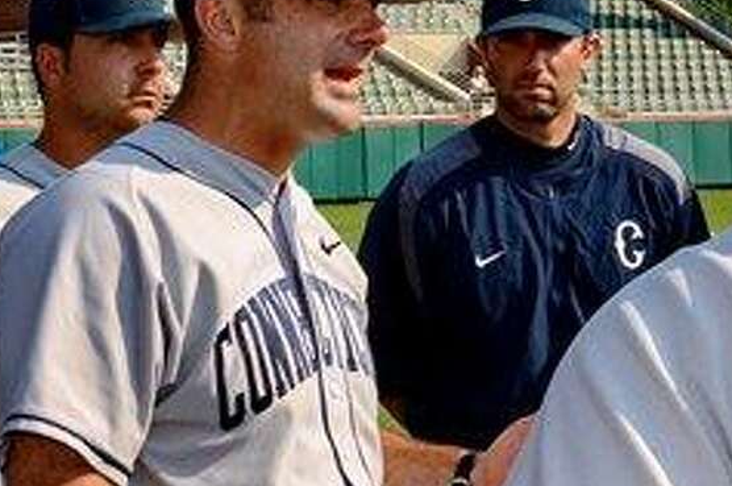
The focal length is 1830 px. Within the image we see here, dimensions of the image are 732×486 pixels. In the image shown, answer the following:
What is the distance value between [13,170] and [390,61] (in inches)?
1048

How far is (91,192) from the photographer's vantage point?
261cm

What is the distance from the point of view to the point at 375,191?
26.6 m

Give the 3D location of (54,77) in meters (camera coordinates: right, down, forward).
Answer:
(-0.81, -0.43, 4.72)

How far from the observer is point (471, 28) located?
107 feet

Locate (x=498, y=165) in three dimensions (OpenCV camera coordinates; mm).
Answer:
(323, -190, 4481)

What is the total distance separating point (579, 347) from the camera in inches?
51.9

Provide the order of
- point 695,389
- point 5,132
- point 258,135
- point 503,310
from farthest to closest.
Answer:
point 5,132
point 503,310
point 258,135
point 695,389

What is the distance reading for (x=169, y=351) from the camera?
8.40 feet

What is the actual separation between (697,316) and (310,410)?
144cm

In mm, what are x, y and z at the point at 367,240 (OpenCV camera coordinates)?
(5, -7, 4444)

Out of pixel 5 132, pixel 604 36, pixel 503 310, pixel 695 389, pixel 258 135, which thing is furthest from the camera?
pixel 604 36

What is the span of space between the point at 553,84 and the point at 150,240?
212 centimetres

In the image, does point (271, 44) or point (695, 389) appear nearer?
point (695, 389)

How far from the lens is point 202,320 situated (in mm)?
2596

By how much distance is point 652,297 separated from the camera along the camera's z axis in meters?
1.32

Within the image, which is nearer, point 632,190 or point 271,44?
point 271,44

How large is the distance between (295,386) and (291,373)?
0.02 metres

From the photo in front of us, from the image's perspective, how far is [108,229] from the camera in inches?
101

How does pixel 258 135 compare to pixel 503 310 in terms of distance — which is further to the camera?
pixel 503 310

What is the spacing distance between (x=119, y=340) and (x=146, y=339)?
40 millimetres

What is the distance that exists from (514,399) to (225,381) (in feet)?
5.66

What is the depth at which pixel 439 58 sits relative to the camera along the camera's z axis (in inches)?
1264
